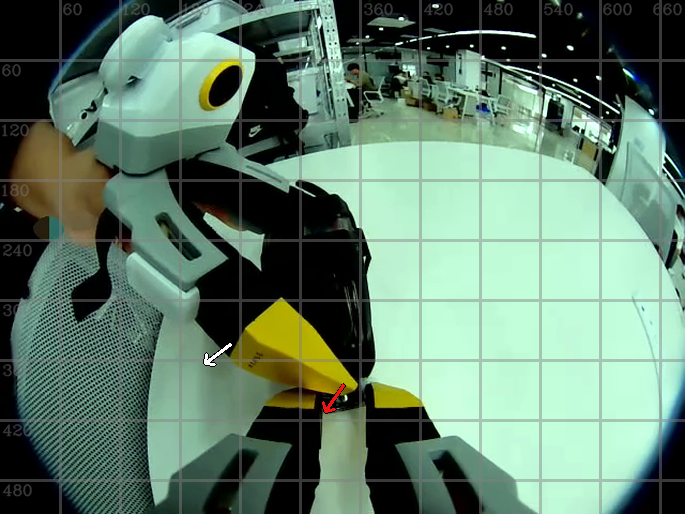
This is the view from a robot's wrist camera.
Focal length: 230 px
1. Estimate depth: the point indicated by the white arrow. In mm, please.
142 mm.
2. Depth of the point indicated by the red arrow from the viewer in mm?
118 mm.
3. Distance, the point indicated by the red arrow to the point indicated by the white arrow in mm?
100 mm.
